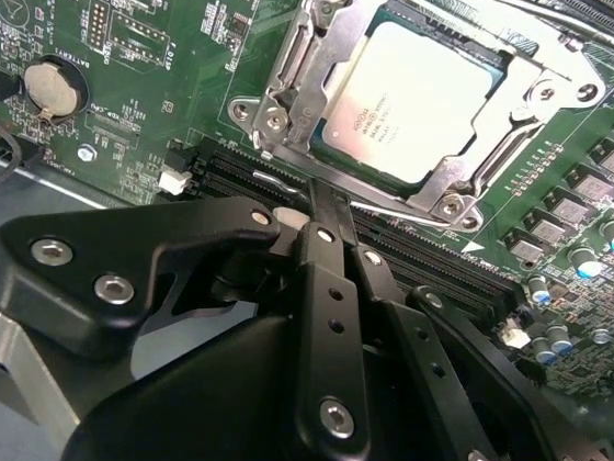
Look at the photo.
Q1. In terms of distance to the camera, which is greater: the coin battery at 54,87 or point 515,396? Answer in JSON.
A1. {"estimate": "coin battery at 54,87"}

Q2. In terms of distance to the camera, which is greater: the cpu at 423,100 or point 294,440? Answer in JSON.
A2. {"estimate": "cpu at 423,100"}

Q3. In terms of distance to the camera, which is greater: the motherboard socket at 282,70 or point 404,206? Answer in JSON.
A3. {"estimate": "point 404,206"}

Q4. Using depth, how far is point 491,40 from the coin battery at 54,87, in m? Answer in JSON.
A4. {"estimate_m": 0.147}

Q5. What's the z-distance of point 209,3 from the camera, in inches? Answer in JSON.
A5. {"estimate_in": 5.3}

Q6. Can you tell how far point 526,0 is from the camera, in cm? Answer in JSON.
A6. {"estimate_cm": 12.0}

